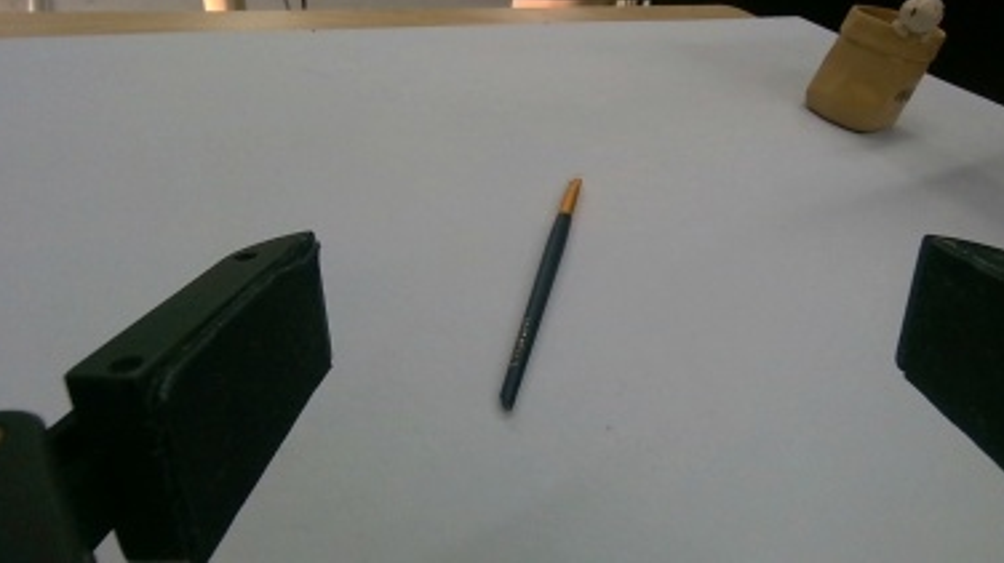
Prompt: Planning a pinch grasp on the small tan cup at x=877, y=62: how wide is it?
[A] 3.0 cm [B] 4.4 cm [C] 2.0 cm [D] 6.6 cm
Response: D

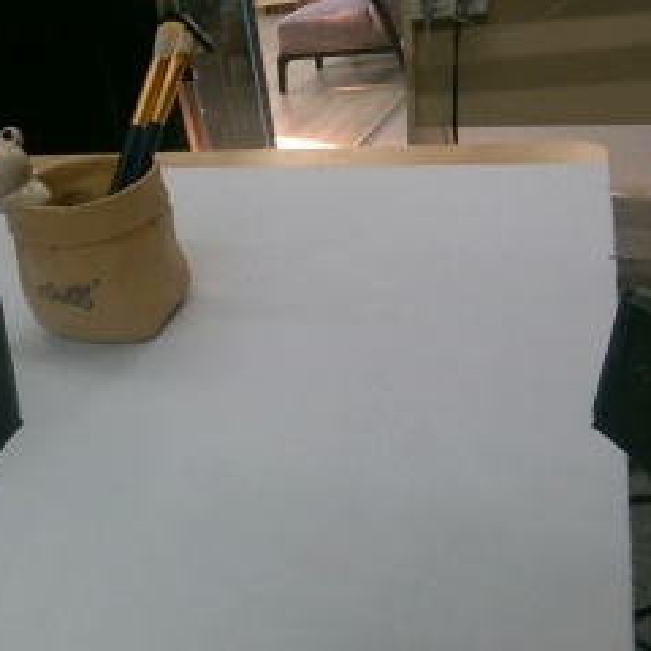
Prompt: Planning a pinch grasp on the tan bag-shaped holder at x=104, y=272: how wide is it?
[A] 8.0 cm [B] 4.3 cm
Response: A

